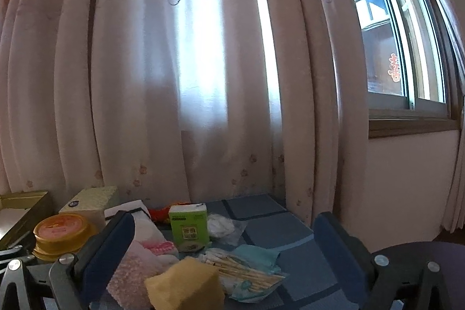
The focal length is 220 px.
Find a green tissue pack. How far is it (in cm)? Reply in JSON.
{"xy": [189, 227], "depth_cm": 27.4}
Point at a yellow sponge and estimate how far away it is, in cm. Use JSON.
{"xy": [186, 299], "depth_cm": 12.9}
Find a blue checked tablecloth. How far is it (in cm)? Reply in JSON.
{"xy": [278, 246], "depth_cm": 28.1}
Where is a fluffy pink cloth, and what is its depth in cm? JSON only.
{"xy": [131, 278], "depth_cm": 16.1}
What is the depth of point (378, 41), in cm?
80.0
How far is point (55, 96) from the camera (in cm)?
34.2
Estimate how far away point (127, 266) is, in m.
0.168
